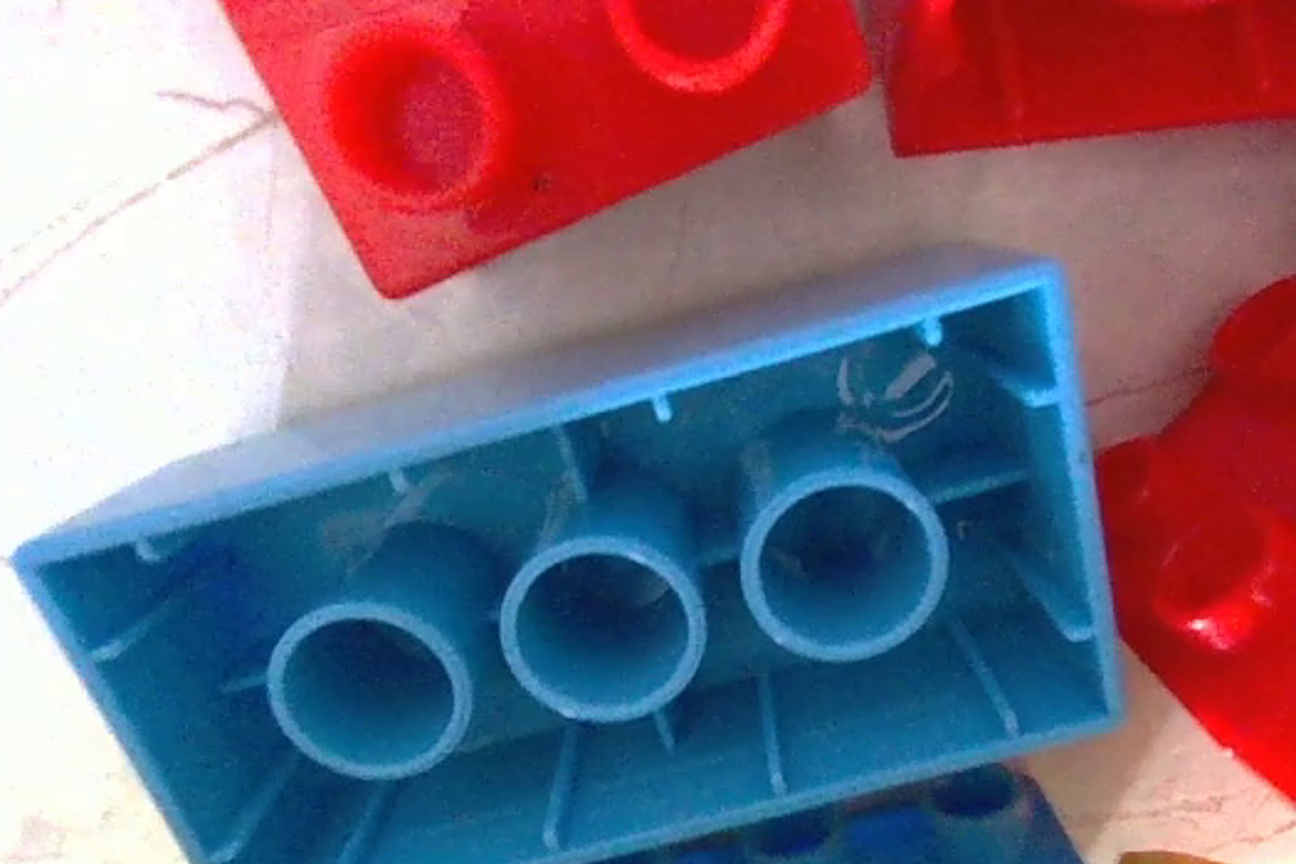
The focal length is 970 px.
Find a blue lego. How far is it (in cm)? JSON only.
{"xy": [749, 561], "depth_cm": 6.1}
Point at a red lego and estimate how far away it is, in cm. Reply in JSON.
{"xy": [475, 92], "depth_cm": 4.9}
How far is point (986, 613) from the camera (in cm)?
7.6
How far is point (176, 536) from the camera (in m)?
0.061
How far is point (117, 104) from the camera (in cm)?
6.9
